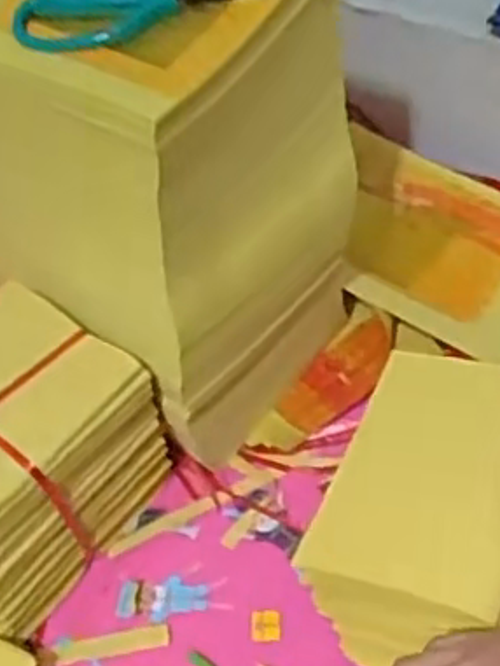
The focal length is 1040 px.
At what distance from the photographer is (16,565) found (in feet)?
2.00

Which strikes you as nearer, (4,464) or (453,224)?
(4,464)

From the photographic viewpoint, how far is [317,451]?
0.73m

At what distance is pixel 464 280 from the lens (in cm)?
77.6

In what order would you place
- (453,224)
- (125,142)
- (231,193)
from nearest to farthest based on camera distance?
(125,142) < (231,193) < (453,224)

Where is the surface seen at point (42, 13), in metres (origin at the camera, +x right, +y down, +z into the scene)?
(-0.111, -0.171, 0.574)

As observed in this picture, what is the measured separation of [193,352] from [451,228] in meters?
0.28

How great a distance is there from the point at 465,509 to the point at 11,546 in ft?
0.87

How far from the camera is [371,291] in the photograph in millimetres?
754

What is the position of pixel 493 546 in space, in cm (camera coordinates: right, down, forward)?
(13.5, 11.8, 56.6)

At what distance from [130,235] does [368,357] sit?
25.4cm

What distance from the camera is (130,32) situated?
0.55 meters

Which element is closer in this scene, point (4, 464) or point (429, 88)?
point (4, 464)

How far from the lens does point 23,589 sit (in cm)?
64.0

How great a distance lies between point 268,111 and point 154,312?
0.429 ft

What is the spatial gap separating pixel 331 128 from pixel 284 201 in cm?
5.8

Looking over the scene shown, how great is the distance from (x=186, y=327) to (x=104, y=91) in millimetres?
144

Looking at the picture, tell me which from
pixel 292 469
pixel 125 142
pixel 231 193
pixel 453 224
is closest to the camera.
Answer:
pixel 125 142

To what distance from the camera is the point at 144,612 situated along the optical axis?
2.187 feet

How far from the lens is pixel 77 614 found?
67.2 cm

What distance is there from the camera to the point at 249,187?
599mm

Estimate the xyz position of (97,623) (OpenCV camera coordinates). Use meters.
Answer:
(-0.100, 0.190, 0.666)

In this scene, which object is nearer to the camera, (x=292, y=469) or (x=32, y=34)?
(x=32, y=34)
